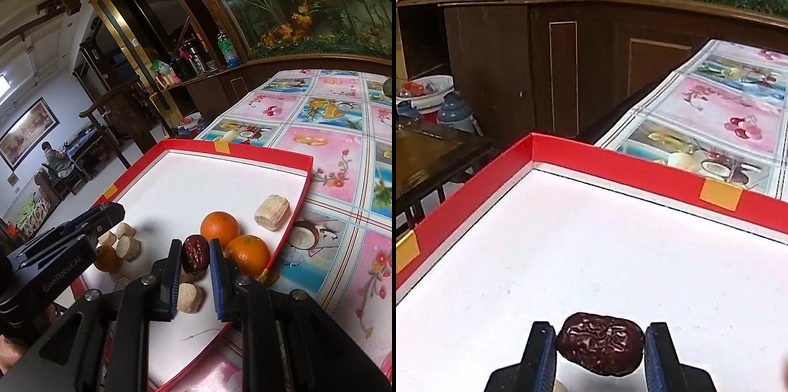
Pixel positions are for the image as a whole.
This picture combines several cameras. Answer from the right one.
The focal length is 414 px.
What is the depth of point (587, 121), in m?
1.589
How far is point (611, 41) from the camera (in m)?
1.383
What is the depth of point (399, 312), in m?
0.182
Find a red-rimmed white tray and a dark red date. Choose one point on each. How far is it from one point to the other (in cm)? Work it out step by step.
Red-rimmed white tray: at (464, 203), depth ≈ 22.5 cm
Dark red date: at (601, 345), depth ≈ 11.6 cm
Difference in the image plane ≈ 9.1 cm
Depth difference = 22.5 - 11.6 = 10.9 cm
Distance = sqrt(difference in the image plane^2 + depth difference^2) = sqrt(9.1^2 + 10.9^2) = 14.2 cm
